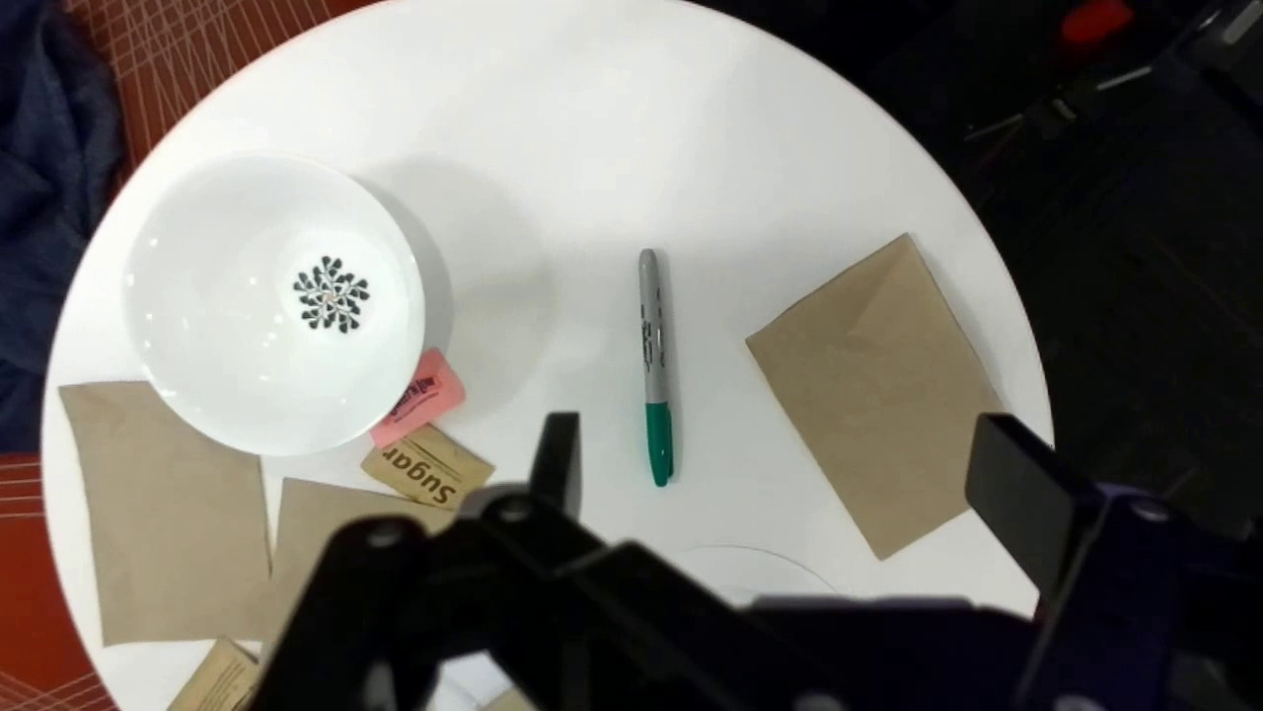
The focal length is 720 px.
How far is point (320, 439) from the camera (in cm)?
36.9
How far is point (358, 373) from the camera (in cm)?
40.9
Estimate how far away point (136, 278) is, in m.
0.356
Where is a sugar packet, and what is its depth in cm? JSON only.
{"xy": [426, 468], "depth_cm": 42.5}
